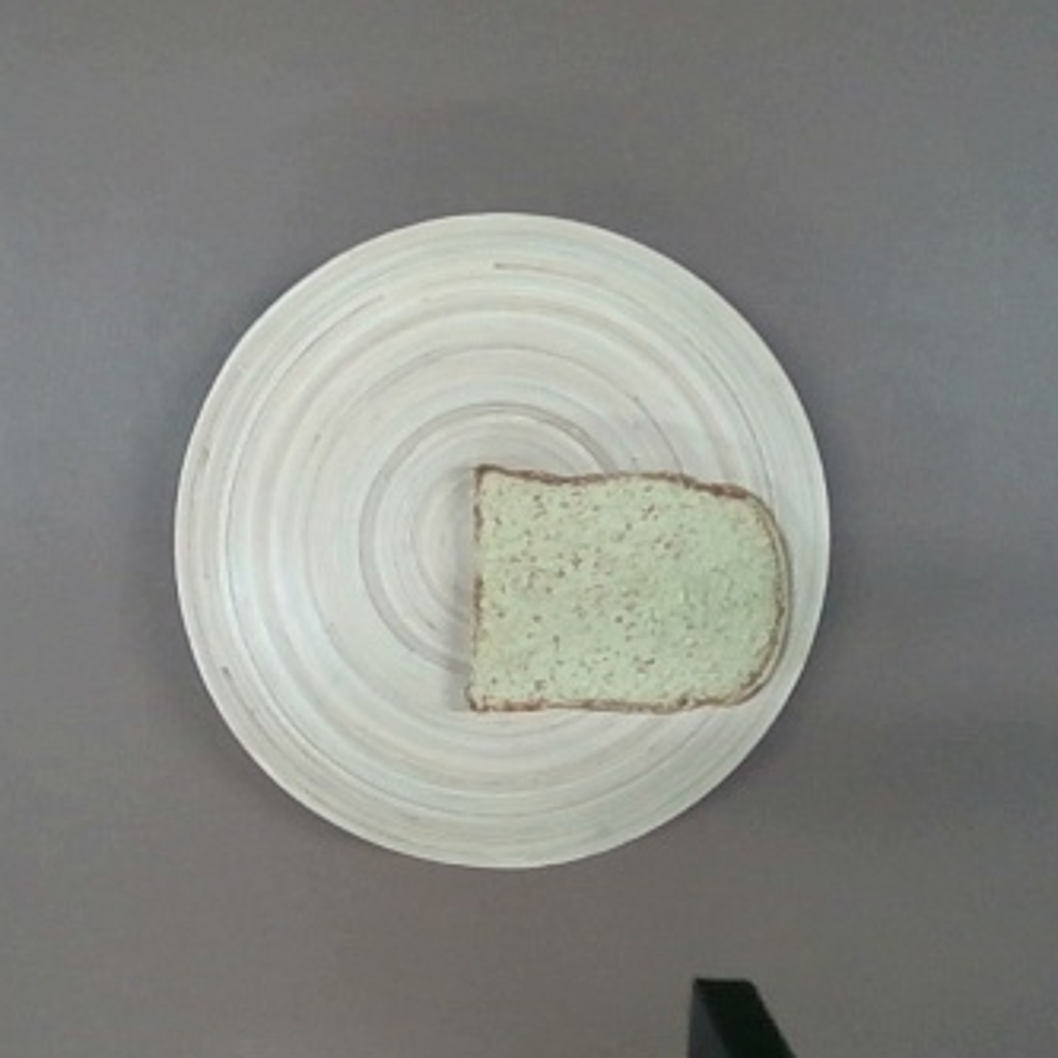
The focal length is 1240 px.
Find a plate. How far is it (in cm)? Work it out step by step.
Pixel: (452, 347)
Edges: (176, 541), (827, 541)
Apparent size = 827 - 176 = 651 px
Actual size: about 30.3 cm
Distance from the camera = focal length * actual size / apparent size = 1240 * 30.3 / 651 = 57.7 cm
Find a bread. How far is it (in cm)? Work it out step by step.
Pixel: (624, 589)
Edges: (474, 588), (789, 598)
Apparent size = sqrt((789 - 474)^2 + (598 - 588)^2) = 315 px
Actual size: about 14.4 cm
Distance from the camera = focal length * actual size / apparent size = 1240 * 14.4 / 315 = 56.7 cm
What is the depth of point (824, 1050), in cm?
62.6
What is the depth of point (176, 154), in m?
0.595
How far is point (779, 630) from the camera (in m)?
0.557
